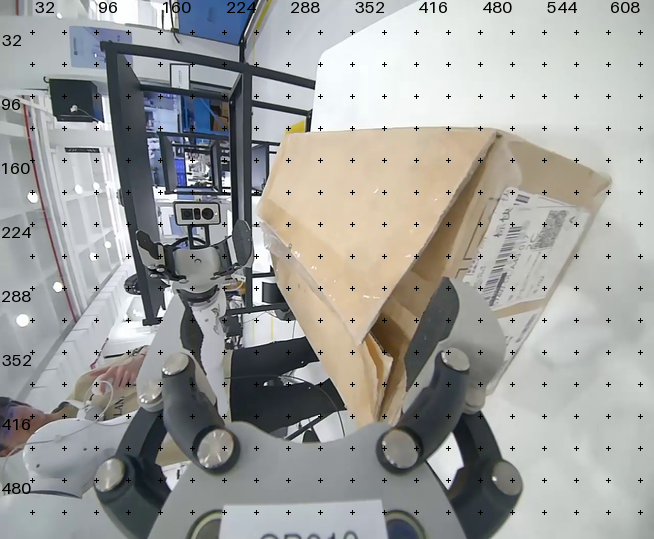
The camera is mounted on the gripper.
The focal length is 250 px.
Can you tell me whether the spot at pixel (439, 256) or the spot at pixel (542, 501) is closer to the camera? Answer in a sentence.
Depth-wise, of the spot at pixel (439, 256) and the spot at pixel (542, 501), the nearer is the spot at pixel (439, 256).

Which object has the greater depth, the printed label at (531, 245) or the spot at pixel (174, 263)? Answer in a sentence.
Of the printed label at (531, 245) and the spot at pixel (174, 263), the one with the larger depth is the spot at pixel (174, 263).

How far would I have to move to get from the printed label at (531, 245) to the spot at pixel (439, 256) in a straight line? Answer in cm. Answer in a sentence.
The estimated distance from the spot at pixel (439, 256) to the printed label at (531, 245) is 7.6 cm.

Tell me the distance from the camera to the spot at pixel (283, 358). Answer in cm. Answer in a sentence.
The depth at the spot at pixel (283, 358) is 104.4 cm.

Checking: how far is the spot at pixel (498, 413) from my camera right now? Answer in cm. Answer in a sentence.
From the viewpoint of this photo, the spot at pixel (498, 413) is 26.0 cm away.

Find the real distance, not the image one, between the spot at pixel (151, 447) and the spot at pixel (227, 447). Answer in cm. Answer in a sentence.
Measured in 3D, the distance from the spot at pixel (151, 447) to the spot at pixel (227, 447) is 3.1 cm.

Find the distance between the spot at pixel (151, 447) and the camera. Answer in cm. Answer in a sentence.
The z-distance from the camera to the spot at pixel (151, 447) is 6.7 cm.

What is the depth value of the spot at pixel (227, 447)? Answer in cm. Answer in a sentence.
Along the camera's viewing axis, the spot at pixel (227, 447) is 5.5 cm out.

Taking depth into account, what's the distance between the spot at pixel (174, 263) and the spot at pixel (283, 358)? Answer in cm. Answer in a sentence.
Between the spot at pixel (174, 263) and the spot at pixel (283, 358), the distance is 83.1 cm.

